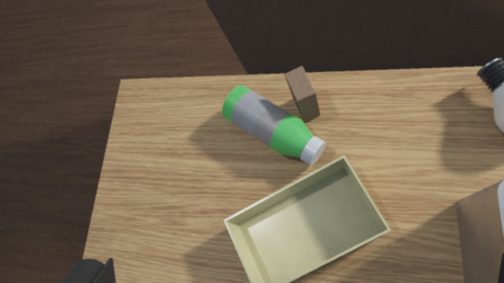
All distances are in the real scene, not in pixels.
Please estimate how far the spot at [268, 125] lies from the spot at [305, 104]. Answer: 1.8in
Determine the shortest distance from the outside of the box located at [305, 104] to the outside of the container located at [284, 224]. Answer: 2.6in
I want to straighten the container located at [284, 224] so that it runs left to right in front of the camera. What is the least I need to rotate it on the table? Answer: 26 degrees
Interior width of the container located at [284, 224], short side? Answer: 3.1in
